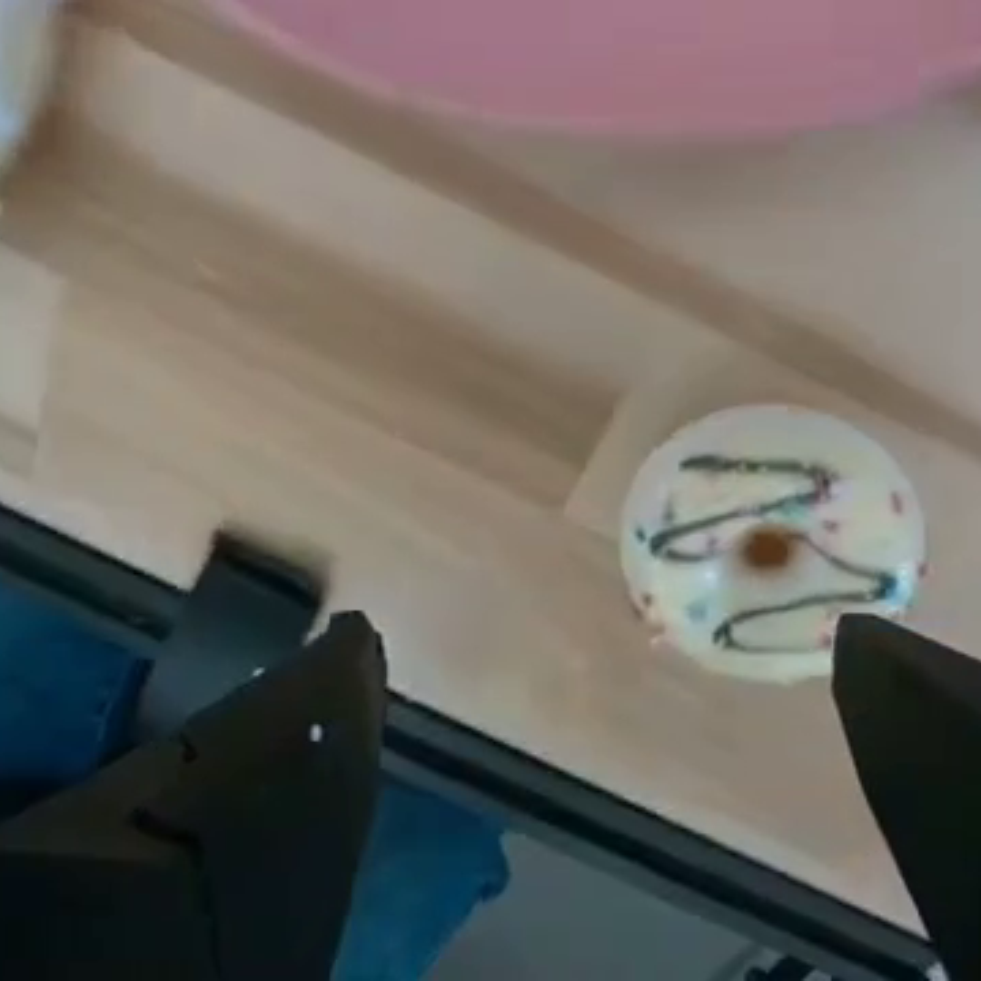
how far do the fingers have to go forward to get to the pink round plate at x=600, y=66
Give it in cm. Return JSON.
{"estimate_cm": 4.4}
